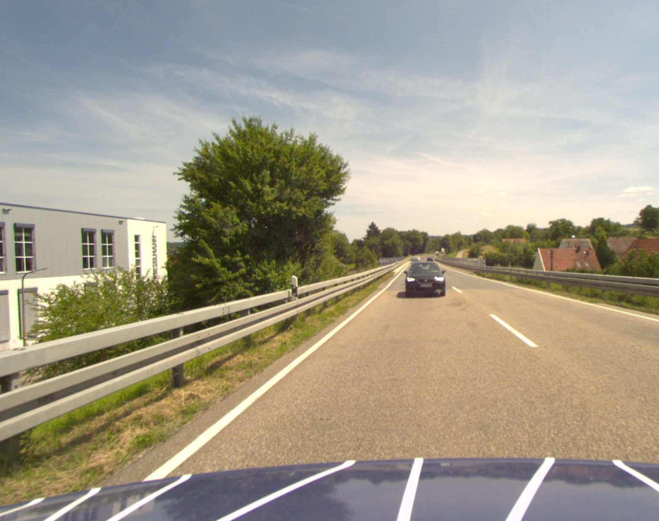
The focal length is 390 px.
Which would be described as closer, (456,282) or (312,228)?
(312,228)

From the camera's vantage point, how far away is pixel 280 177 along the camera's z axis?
20774mm

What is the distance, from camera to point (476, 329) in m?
8.63

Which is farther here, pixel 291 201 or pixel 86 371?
pixel 291 201

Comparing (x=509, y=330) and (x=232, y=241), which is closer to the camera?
(x=509, y=330)

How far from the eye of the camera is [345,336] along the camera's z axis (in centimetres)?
890

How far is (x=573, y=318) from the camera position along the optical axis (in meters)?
9.37

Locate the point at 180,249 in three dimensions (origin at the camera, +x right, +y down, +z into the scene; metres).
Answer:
(-6.65, -0.53, 20.46)

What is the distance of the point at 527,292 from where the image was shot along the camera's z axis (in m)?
17.0

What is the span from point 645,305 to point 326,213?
1993 cm

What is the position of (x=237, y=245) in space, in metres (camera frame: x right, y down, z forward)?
(-3.95, -0.68, 19.48)

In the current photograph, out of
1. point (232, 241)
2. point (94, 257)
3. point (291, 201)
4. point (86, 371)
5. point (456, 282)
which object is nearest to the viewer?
point (86, 371)

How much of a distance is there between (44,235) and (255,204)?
43.0 m

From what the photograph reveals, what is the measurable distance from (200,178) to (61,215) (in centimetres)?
3933

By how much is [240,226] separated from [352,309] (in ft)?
34.5

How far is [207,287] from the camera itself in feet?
65.2

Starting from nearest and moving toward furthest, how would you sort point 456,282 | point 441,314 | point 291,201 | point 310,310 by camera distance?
point 310,310 → point 441,314 → point 291,201 → point 456,282

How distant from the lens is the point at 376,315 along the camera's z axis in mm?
12060

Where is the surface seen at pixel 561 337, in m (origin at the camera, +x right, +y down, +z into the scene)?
(4.87, 1.62, 7.24)

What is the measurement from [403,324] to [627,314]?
665cm

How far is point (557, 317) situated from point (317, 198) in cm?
1333

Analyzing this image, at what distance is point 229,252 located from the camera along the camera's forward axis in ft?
66.1

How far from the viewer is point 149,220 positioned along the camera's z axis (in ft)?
228
